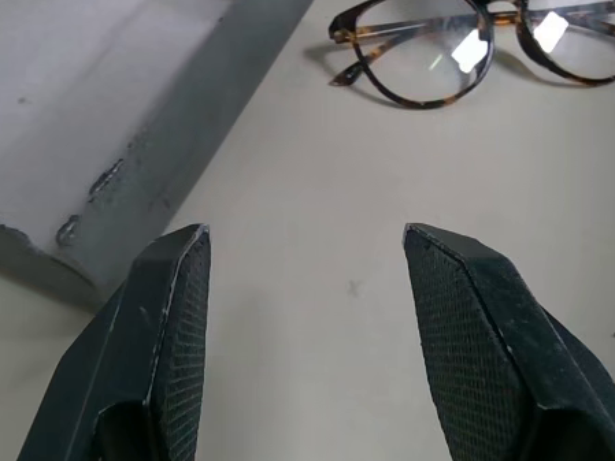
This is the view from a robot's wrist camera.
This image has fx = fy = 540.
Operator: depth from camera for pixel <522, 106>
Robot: 8.0 in.
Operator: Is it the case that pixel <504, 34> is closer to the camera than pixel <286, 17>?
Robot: No.
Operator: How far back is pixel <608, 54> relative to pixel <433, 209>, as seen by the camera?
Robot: 1.7 in.
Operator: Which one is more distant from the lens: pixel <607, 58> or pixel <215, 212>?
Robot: Pixel <607, 58>.
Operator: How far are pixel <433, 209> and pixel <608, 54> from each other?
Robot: 4.3 in.
